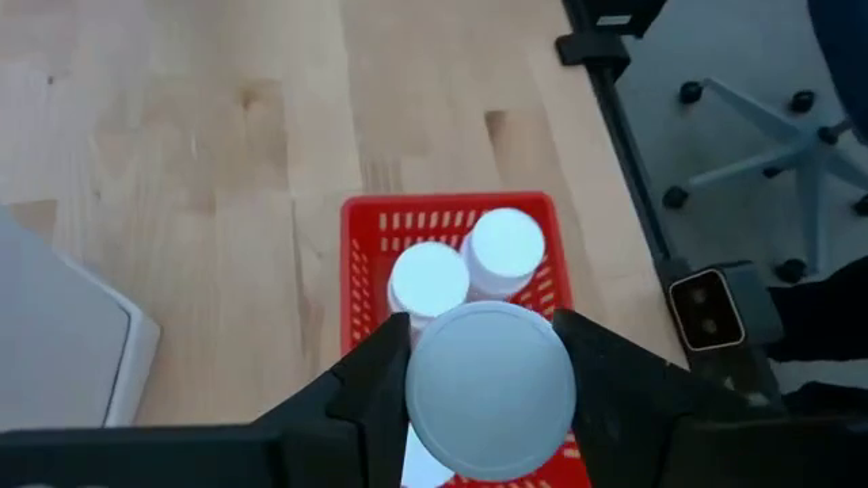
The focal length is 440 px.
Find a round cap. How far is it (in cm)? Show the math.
Position in the image: (490, 370)
Edges: (406, 391), (574, 391)
Size in the image = 574 - 406 = 168 px
True size ≈ 3.4 cm
Depth = focal length * true size / size in the image = 440 * 3.4 / 168 = 8.9 cm
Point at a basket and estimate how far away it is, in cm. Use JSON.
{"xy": [387, 222], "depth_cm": 24.0}
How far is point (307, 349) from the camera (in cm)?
25.5
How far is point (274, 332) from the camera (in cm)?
25.7
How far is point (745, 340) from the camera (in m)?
0.23
